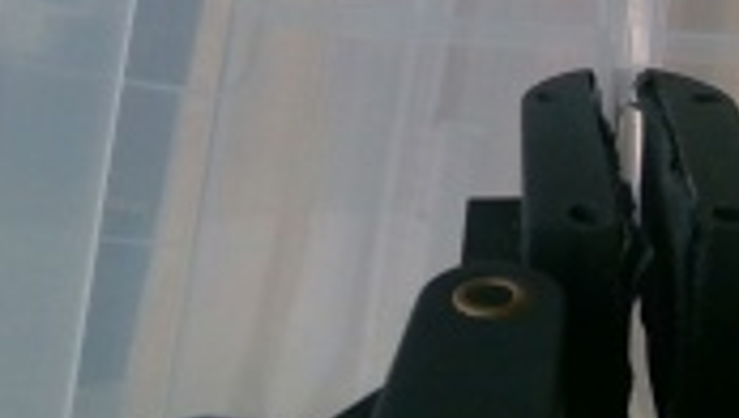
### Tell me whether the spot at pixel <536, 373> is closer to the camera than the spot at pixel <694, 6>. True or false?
true

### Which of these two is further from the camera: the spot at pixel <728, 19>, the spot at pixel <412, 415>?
Looks like the spot at pixel <728, 19>.

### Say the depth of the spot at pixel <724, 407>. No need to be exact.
Approximately 3 inches.

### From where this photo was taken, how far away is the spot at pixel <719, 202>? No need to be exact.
3 inches or so.

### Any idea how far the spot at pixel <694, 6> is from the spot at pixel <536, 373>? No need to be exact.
Around 10 inches.

